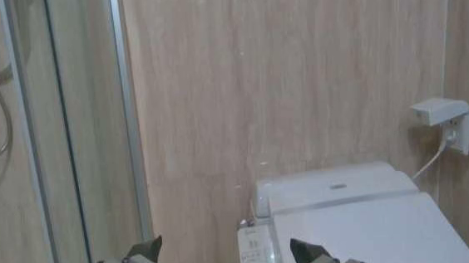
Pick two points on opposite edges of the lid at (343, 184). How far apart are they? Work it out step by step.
Real size ≈ 40.7 cm
Edge pixels: (253, 199), (405, 175)
Apparent size = √((405 − 253)² + (199 − 175)²) = 154 px
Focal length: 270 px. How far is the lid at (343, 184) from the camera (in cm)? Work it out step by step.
Depth = focal length × real size ÷ apparent size = 270 × 40.7 ÷ 154 = 71.4 cm
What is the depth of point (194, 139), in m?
0.945
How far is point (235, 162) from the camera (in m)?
0.948
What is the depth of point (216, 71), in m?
0.916
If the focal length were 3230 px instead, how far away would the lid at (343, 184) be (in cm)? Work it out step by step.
Depth = focal length × real size ÷ apparent size = 3230 × 40.7 ÷ 154 = 853.6 cm
